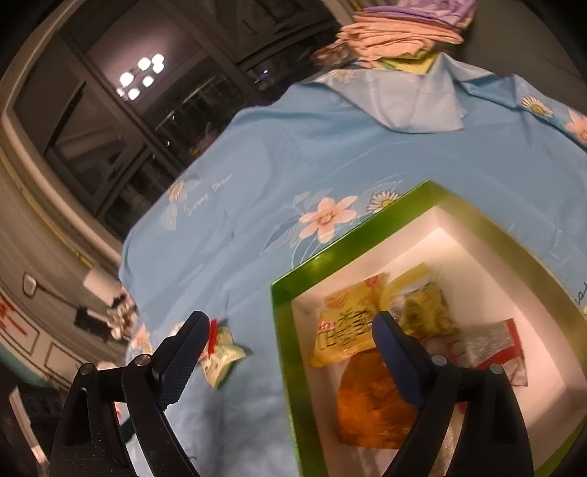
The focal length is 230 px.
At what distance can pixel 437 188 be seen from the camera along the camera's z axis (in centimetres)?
17.9

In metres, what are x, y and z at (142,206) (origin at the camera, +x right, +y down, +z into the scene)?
(-0.919, -0.273, 1.152)

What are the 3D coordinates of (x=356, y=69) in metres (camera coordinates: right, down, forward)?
(0.153, -0.432, 0.394)

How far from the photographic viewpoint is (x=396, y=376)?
75 millimetres

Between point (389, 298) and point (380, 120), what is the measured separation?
0.442 m

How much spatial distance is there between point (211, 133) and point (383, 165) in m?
1.067

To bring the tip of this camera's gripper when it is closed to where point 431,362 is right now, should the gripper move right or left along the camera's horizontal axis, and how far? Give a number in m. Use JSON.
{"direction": "right", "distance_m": 0.051}

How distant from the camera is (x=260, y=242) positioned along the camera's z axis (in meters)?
0.445

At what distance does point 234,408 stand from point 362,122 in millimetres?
597

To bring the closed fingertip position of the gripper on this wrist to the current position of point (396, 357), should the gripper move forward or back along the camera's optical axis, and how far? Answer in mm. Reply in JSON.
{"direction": "back", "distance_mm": 51}

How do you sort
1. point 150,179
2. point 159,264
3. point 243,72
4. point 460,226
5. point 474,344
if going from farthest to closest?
point 150,179 > point 243,72 > point 159,264 > point 460,226 > point 474,344

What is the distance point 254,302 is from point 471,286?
29.3cm

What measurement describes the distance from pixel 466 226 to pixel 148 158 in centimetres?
135.6

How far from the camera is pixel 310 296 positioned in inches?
9.78

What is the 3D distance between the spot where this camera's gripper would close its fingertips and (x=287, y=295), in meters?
0.109

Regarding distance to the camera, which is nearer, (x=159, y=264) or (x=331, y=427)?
(x=331, y=427)

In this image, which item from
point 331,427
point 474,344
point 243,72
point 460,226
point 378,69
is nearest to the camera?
point 474,344

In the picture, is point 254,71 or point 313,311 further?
point 254,71

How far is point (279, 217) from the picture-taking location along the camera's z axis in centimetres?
45.7

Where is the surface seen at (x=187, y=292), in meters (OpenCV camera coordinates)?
(-0.254, 0.101, 0.500)

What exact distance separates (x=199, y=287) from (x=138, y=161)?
0.994m

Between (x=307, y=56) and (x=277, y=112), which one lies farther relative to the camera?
(x=307, y=56)

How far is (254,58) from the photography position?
0.821 metres

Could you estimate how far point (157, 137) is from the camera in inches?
37.32

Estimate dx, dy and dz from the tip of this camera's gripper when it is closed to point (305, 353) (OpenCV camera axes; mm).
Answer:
(10, 55, 61)

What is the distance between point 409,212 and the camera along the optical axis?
0.206m

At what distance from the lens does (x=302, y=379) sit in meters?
0.160
